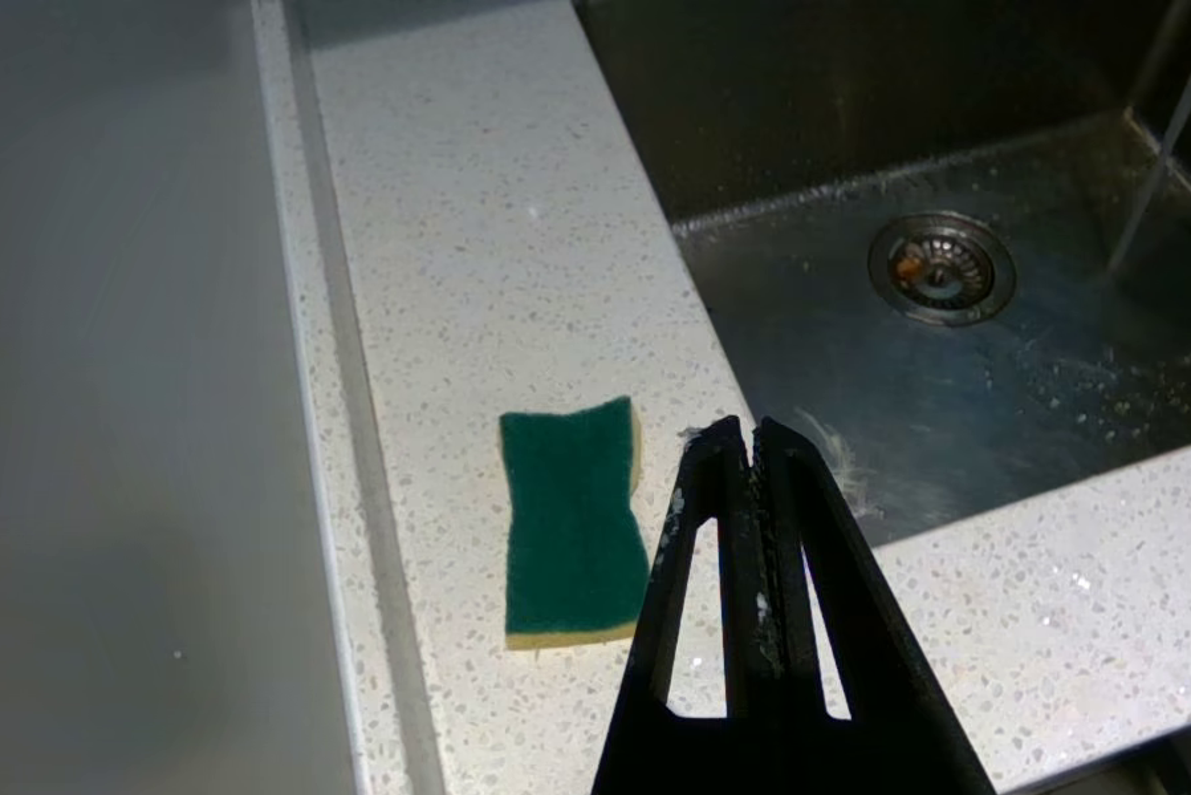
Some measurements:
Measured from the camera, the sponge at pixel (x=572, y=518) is 340 mm away.
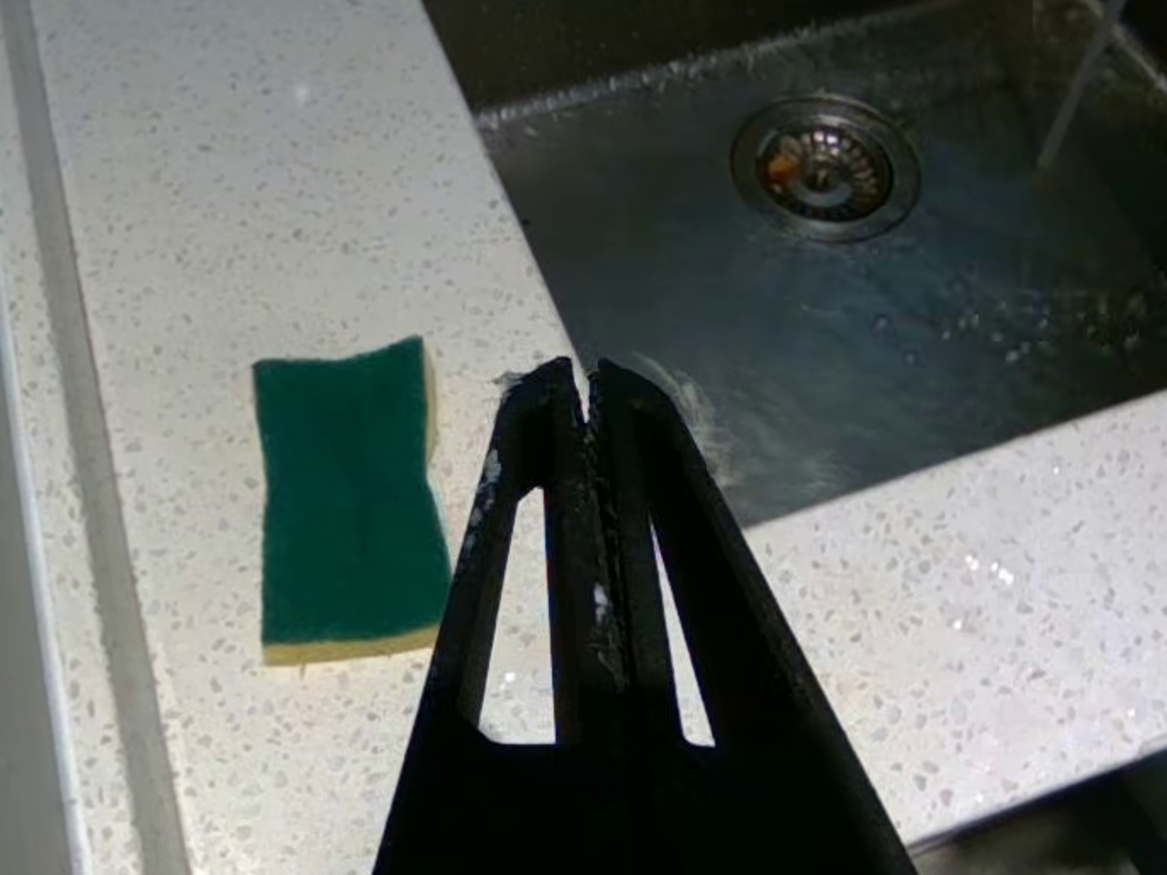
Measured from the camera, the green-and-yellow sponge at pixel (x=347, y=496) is 338 mm away.
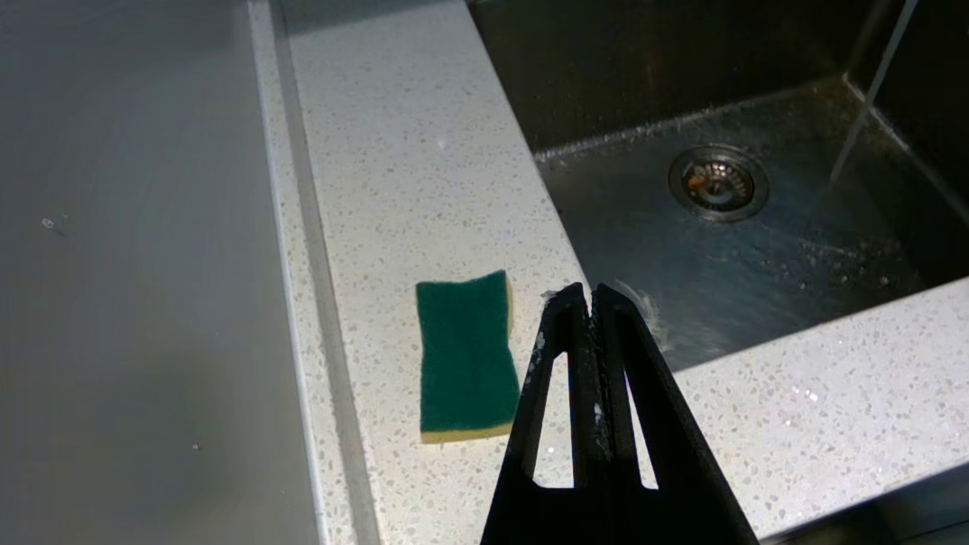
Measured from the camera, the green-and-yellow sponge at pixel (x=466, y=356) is 340 mm away.
